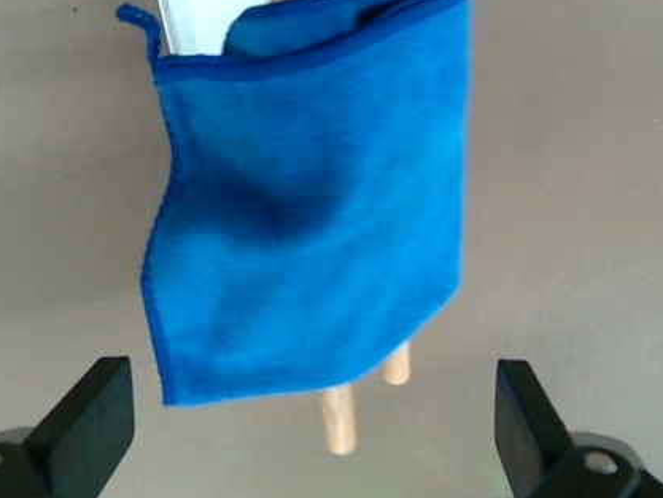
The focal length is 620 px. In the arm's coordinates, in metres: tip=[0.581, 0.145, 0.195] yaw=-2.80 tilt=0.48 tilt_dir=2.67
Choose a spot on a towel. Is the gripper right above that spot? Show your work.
Towel: pixel (304, 249)
Going straight down, the gripper lands at: (267, 282)
Gap right in the image ≈ 0.011 m
Gap up in the image ≈ 0.014 m
Image right, in the arm's axes = (cos(yaw), sin(yaw)) = (cos(-2.80), sin(-2.80)) = (-0.942, -0.335)
Image up, in the arm's axes = (-sin(yaw), cos(yaw)) = (0.335, -0.942)
Move = gap right × image right + gap up × image up = 0.011 × (-0.942, -0.335) + 0.014 × (0.335, -0.942) = (-0.006, -0.017) m
Goal = tip + move = (0.581, 0.145) + (-0.006, -0.017) = (0.575, 0.128) m
Length of the move = √((-0.006)² + (-0.017)²) = 0.018 m
Lined up (within 0.02 m)? 0.018 < 0.02, so yes
